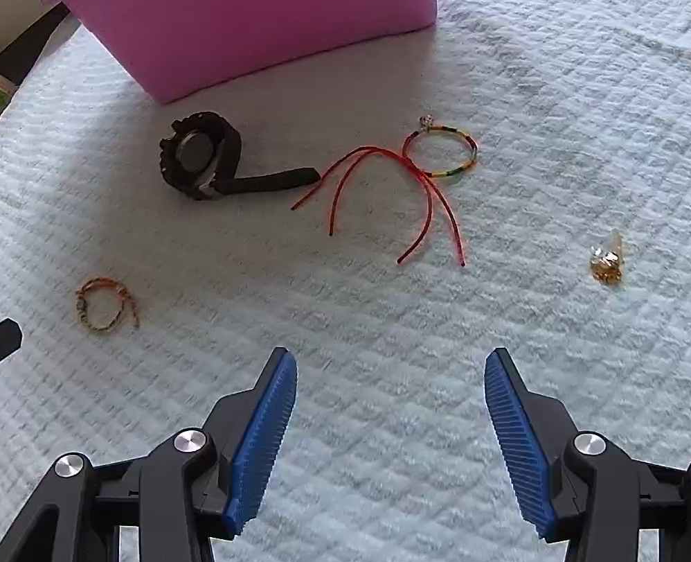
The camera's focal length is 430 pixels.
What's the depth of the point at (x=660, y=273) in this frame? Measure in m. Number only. 0.199
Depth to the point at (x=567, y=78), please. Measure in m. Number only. 0.273
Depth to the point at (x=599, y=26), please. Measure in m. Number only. 0.287
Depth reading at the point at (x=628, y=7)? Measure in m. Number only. 0.292
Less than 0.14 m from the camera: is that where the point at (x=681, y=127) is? No
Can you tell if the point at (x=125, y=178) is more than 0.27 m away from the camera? Yes
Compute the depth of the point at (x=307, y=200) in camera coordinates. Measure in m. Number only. 0.286
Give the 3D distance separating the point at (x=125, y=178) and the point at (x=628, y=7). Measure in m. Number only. 0.529
